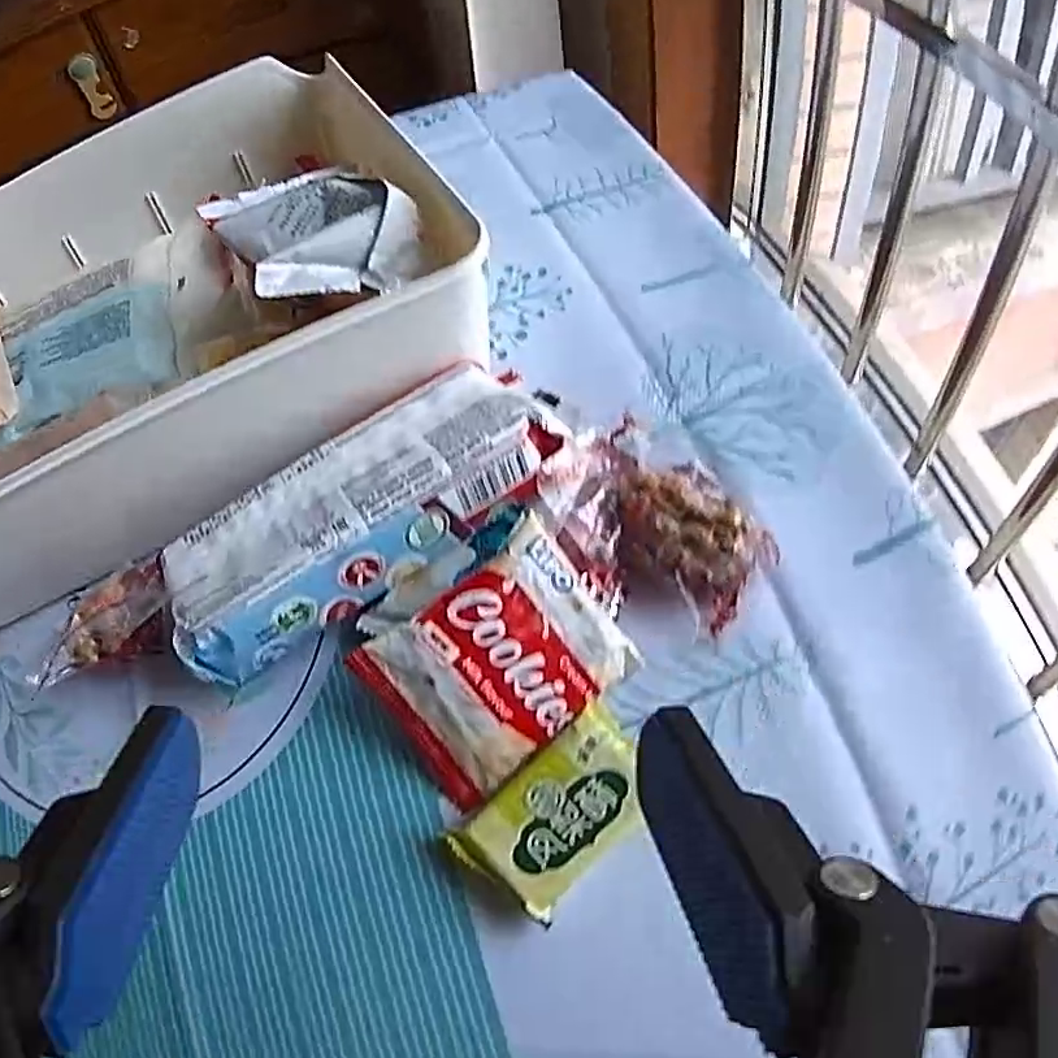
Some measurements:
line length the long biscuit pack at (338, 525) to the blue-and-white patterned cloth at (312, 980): 16 cm.
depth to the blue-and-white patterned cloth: 24 cm.
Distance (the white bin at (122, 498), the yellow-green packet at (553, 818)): 20 cm.
